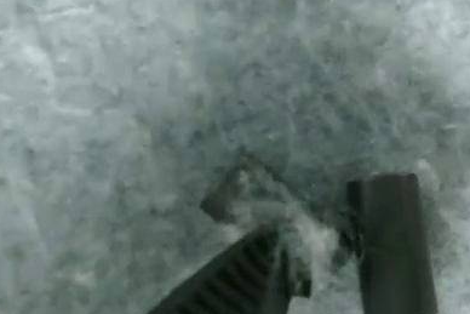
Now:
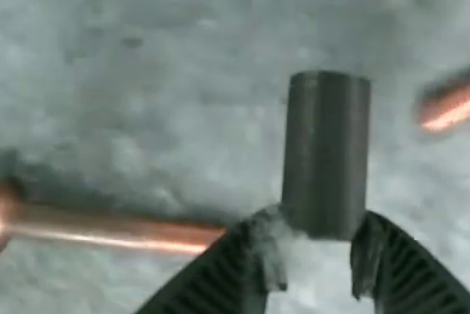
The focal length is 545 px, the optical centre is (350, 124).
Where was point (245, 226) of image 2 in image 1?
on the gripper
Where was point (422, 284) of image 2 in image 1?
on the gripper
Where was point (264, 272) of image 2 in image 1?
on the gripper
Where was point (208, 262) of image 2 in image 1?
on the gripper
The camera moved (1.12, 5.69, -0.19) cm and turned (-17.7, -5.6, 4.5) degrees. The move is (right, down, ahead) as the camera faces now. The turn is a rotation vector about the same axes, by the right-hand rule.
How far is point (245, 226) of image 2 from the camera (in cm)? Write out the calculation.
Same point in image 1: it moves with the camera, so can't triangulate
Depth by eye ≈ 11.3 cm
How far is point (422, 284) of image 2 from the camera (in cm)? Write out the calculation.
Same point in image 1: it moves with the camera, so can't triangulate
Depth by eye ≈ 10.1 cm
